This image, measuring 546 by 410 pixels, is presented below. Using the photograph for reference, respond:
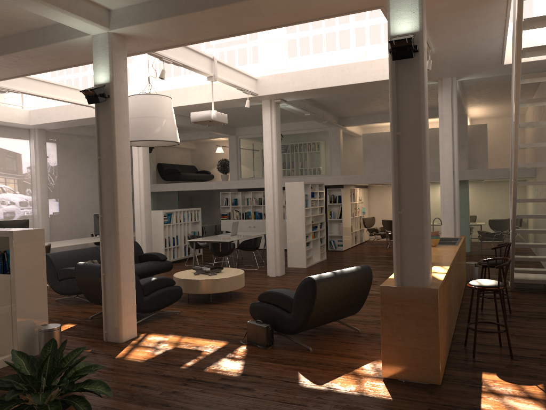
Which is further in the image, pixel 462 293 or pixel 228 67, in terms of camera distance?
pixel 228 67

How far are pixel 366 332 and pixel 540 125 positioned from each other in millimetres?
4391

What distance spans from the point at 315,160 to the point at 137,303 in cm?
1249

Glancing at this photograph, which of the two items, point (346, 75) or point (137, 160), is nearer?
point (346, 75)

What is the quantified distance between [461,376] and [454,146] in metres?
6.83

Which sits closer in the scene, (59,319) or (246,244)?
(59,319)

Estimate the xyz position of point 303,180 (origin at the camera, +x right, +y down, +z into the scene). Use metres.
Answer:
(1.22, -0.99, 18.84)

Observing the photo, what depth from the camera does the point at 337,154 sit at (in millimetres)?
19149

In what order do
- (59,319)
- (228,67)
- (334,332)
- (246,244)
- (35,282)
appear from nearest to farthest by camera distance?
1. (35,282)
2. (334,332)
3. (59,319)
4. (228,67)
5. (246,244)

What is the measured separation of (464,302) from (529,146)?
136 inches

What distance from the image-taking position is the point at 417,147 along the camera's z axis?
562cm

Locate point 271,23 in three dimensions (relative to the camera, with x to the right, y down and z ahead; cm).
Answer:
(-3, -283, 740)

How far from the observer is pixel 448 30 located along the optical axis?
7.95 metres

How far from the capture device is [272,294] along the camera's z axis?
7428mm

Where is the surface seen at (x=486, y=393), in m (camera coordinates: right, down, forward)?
(2.43, 2.14, 5.37)

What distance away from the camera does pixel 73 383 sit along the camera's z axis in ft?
16.7

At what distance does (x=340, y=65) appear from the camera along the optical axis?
38.5ft

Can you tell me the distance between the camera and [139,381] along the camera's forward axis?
601 centimetres

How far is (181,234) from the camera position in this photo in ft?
56.5

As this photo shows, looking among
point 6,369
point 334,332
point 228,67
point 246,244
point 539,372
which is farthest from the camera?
point 246,244

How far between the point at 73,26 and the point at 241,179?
1406cm

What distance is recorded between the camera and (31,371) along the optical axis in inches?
187

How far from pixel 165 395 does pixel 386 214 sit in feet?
59.4
